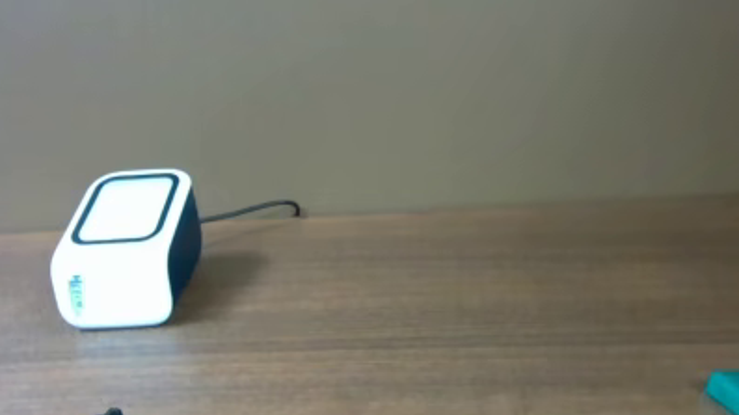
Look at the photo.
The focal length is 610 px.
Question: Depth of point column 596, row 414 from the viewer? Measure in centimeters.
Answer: Roughly 34.5 cm.

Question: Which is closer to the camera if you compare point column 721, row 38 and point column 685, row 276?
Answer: The closer one is point column 685, row 276.

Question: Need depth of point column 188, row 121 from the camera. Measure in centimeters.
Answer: It's about 61.9 cm away.

